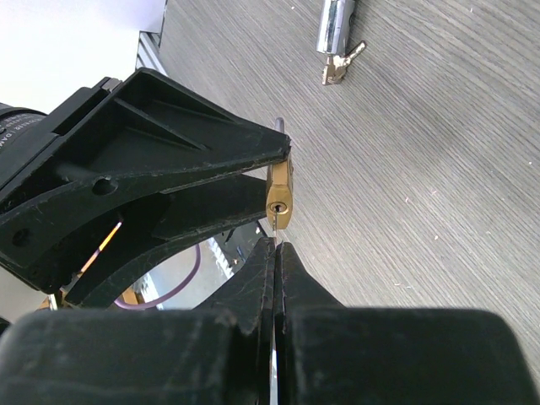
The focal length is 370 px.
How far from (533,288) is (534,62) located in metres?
0.13

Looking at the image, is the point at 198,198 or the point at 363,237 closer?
the point at 198,198

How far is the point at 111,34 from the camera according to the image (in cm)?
61.6

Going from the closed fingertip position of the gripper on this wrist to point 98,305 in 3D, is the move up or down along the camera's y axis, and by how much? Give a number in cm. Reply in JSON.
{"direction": "down", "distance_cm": 3.3}

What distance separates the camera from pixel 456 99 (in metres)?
0.23

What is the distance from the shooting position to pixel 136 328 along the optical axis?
0.110ft

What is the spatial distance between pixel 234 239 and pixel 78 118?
0.34 metres

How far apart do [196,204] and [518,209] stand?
0.614 feet

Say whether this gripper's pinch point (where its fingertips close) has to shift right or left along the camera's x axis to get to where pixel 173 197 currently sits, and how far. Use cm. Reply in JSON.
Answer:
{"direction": "left", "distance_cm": 5.6}

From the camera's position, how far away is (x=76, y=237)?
17.3 cm

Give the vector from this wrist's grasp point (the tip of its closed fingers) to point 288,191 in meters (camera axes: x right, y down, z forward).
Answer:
(0.006, -0.022, 0.015)

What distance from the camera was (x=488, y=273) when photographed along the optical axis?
0.23m

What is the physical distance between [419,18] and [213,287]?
464 millimetres

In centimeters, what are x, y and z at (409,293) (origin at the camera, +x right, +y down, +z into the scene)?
(11.0, 7.1, 28.2)

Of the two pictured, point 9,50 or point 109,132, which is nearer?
point 109,132

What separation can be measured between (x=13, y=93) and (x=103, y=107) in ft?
1.94

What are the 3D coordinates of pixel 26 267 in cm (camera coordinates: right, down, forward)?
(-10.1, 2.7, 15.4)

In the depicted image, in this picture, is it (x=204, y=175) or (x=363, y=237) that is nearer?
(x=204, y=175)

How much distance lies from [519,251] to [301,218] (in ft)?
0.66

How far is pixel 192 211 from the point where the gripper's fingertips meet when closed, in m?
0.07

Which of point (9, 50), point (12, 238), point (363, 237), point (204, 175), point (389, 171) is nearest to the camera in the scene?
point (12, 238)

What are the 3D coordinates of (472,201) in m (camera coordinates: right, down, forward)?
(0.131, -0.001, 0.230)

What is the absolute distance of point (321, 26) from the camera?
0.28 m

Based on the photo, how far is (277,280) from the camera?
0.10m

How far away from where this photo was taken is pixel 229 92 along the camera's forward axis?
0.45 meters

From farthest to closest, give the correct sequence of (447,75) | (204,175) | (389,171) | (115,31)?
(115,31) → (389,171) → (447,75) → (204,175)

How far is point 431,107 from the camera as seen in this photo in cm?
24.2
